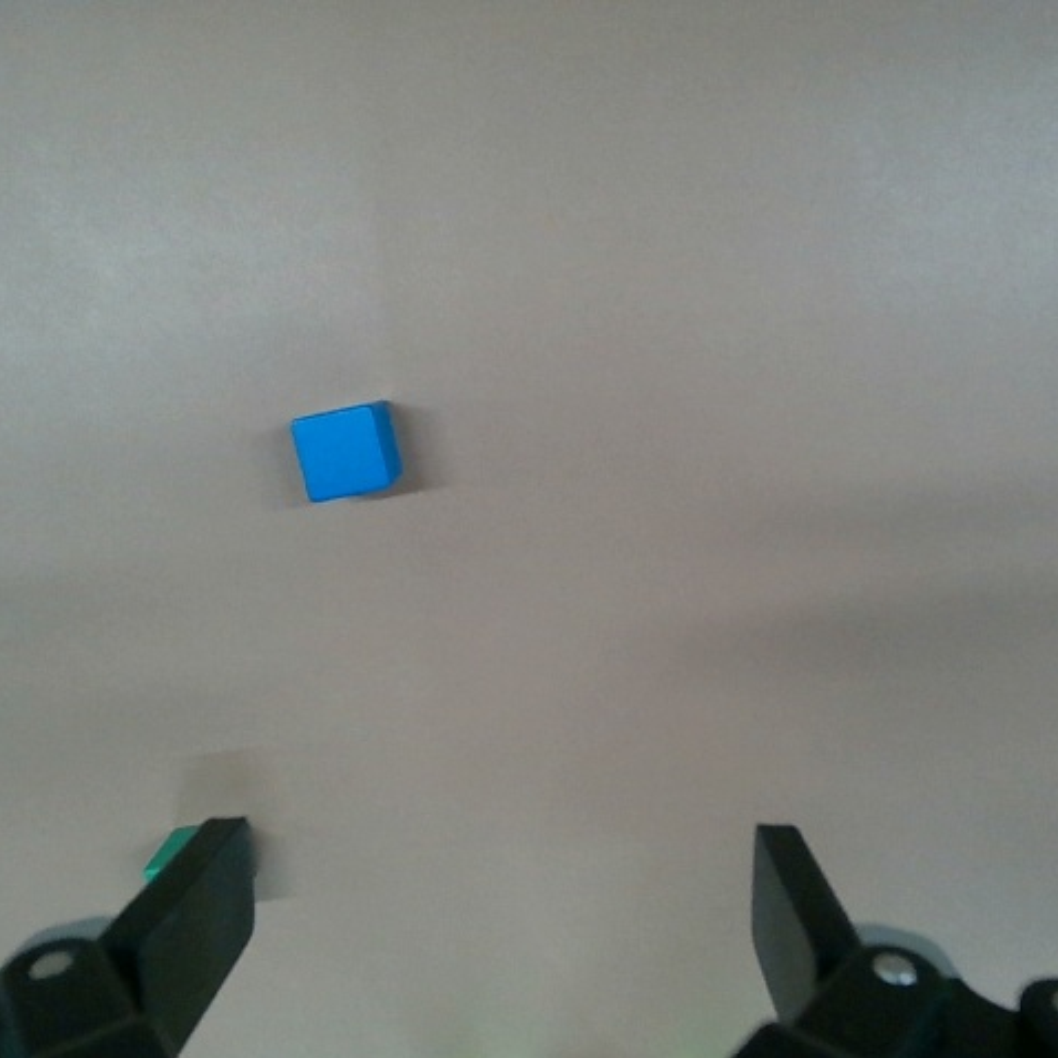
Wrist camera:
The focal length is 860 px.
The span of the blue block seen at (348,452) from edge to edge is 0.06 m.
